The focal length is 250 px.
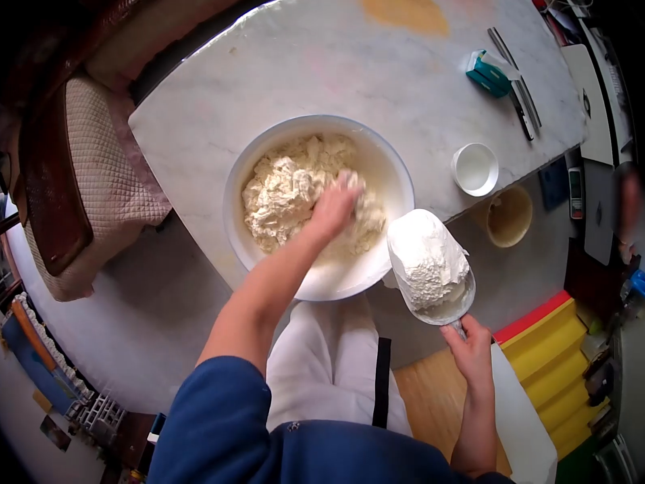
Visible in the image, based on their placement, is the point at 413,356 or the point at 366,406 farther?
the point at 413,356

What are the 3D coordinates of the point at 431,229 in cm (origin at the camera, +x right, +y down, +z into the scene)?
(14.4, -1.7, 30.9)

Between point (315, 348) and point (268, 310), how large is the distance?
0.302 meters

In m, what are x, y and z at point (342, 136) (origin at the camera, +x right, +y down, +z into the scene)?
(0.038, -0.212, 0.464)

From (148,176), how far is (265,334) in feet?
3.034

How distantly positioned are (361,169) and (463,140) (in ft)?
0.943

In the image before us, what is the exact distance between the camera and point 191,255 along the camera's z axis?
1002 millimetres

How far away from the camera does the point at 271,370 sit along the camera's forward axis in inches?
19.42

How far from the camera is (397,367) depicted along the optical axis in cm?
146.7

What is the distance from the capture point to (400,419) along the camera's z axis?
1.394 feet

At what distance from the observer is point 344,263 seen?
57.4 cm

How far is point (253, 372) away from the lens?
8.57 inches

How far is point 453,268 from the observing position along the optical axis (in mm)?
299

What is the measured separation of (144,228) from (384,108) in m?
0.998

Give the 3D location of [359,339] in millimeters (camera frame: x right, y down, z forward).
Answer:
(105, 281, 673)

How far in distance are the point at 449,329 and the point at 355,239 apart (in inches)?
11.74

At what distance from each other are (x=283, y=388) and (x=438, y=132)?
2.271 feet

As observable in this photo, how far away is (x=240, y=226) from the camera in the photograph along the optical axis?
0.495m

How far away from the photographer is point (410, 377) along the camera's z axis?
131.2 centimetres
